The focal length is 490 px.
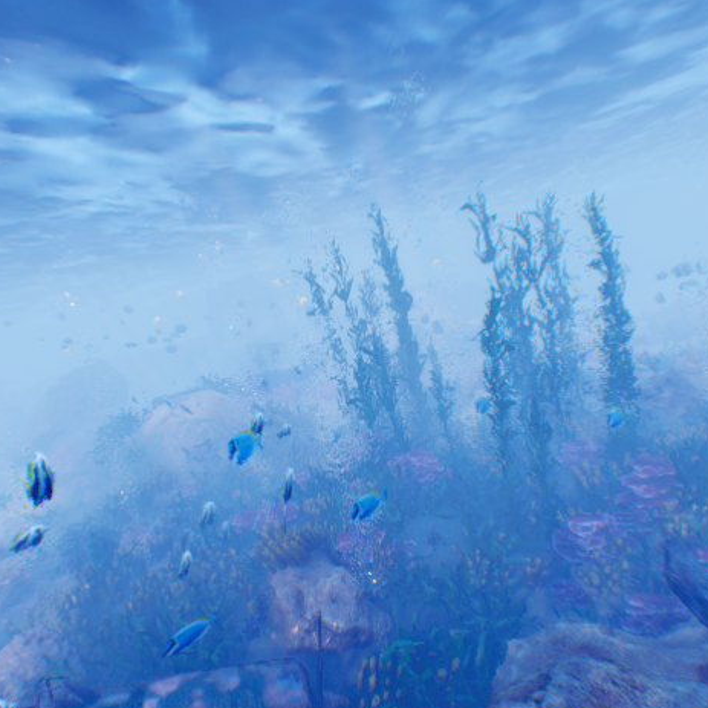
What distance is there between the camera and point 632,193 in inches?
2672

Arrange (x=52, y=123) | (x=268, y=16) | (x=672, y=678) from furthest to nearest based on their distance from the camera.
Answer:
(x=52, y=123) > (x=268, y=16) > (x=672, y=678)

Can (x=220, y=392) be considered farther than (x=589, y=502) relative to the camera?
Yes

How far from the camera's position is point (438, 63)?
1566 cm

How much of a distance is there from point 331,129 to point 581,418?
14.0 meters

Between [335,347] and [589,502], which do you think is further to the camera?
[335,347]

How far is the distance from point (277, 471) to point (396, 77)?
14.6 metres

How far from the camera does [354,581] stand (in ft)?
30.6

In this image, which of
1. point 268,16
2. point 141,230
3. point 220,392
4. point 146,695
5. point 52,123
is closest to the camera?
point 146,695

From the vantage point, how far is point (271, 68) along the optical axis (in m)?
13.6

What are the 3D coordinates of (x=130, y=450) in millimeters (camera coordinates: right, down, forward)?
(-9524, 4164, 20223)

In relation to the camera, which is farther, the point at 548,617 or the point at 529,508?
the point at 529,508

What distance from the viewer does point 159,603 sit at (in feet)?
34.8

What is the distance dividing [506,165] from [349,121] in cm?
1752

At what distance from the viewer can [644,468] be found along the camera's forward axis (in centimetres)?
1078

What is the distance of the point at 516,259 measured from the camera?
48.1 feet

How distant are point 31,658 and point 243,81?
14.4 m

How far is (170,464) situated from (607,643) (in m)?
17.4

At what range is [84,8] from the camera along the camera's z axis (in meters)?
9.72

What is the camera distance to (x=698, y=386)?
18.6 meters

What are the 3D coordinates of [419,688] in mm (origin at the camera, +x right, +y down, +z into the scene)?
(1118, 5776, 8042)

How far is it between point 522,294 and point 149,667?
13.2 m

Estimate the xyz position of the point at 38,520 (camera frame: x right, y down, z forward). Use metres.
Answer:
(-11.89, 6.33, 17.61)
